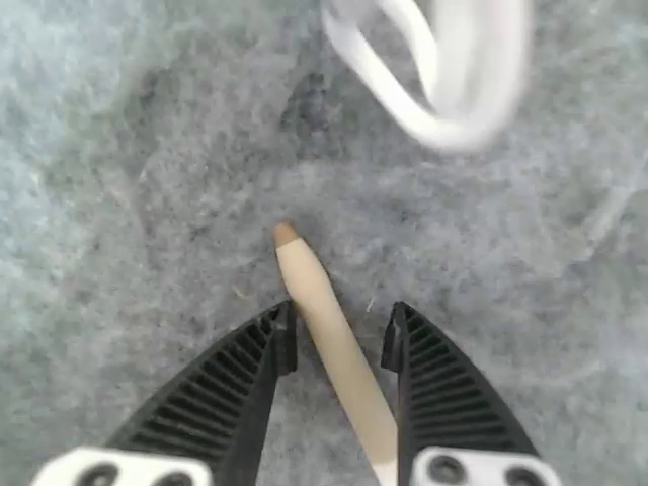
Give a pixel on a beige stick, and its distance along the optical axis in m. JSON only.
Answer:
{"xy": [316, 304], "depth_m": 0.121}

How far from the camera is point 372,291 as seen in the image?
0.126 meters

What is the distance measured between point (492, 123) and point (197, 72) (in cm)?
7.9

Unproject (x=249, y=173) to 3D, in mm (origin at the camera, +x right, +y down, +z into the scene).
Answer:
(-23, -19, 123)

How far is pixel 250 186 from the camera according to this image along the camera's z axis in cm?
12.4

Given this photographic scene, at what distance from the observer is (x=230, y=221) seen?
0.125 meters

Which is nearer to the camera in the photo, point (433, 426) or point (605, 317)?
point (433, 426)

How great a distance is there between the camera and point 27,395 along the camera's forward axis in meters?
0.130

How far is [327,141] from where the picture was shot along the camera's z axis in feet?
0.401

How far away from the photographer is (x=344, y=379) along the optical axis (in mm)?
121

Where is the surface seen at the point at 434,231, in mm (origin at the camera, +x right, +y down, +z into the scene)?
(28, -3, 124)

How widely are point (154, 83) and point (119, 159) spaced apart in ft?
0.073

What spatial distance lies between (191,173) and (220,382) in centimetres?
5.7

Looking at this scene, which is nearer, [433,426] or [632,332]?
[433,426]

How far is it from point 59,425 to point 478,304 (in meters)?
0.124

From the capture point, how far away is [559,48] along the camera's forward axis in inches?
4.69

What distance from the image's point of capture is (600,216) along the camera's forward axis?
0.403 feet

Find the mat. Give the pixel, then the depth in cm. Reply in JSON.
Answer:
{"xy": [132, 182], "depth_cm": 12.4}
